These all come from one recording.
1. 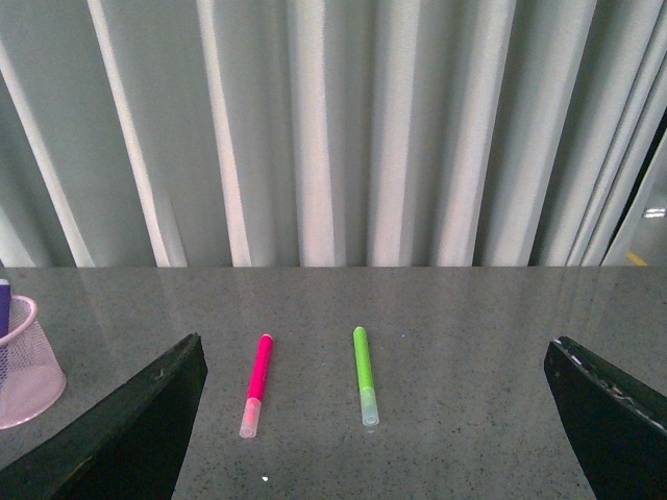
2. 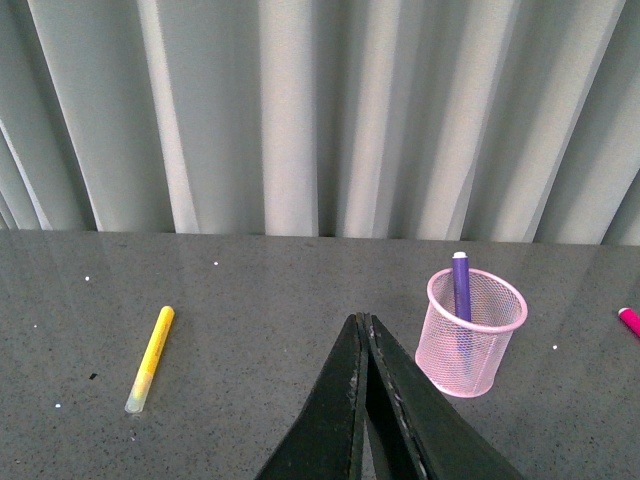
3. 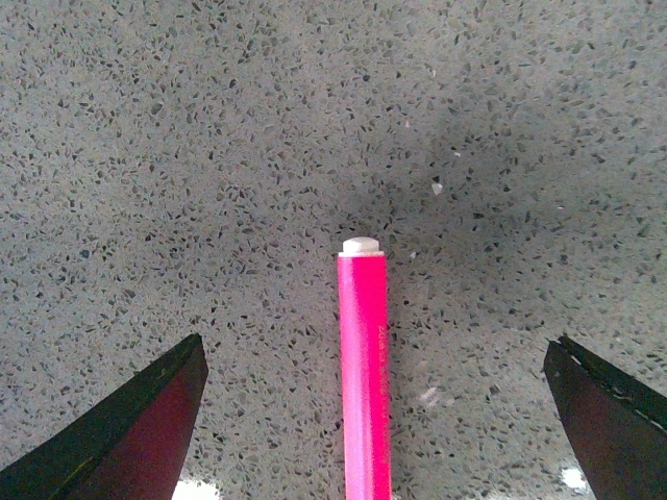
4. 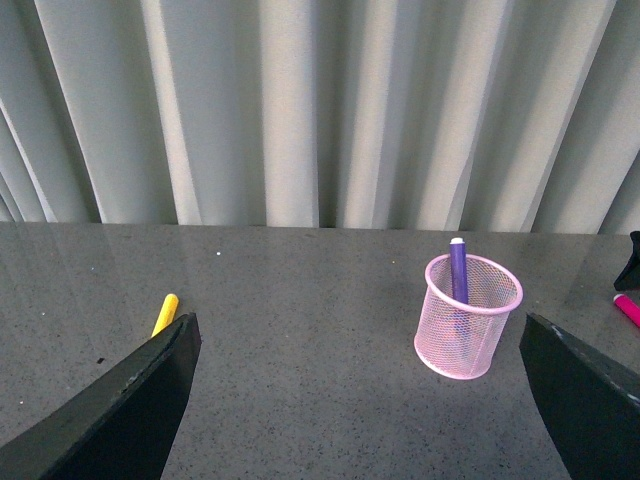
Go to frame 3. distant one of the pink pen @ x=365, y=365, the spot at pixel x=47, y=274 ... spot at pixel x=47, y=274
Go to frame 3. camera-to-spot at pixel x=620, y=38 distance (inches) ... 5.1
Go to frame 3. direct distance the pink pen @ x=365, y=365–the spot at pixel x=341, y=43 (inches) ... 4.3
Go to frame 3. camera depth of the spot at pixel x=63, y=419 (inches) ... 6.4
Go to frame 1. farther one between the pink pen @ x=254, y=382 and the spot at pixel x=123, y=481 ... pink pen @ x=254, y=382
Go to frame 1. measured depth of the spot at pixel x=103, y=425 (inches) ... 2.7
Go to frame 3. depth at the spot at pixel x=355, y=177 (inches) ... 5.7
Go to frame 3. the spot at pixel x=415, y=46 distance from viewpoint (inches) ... 5.5
